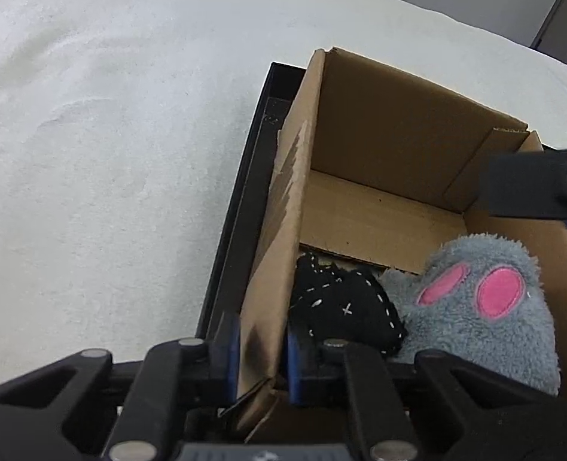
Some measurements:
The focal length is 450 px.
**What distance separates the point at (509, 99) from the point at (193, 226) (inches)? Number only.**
17.9

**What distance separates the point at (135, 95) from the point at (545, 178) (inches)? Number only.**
13.3

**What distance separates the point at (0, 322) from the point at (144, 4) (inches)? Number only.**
15.8

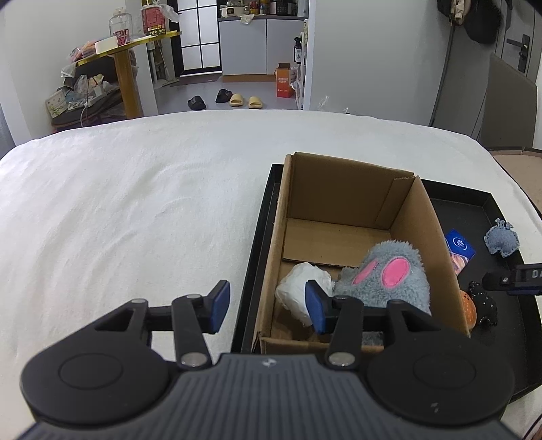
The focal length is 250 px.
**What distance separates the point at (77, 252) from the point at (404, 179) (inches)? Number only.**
18.4

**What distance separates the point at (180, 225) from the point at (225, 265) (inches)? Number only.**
4.0

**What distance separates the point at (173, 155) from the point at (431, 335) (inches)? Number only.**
20.8

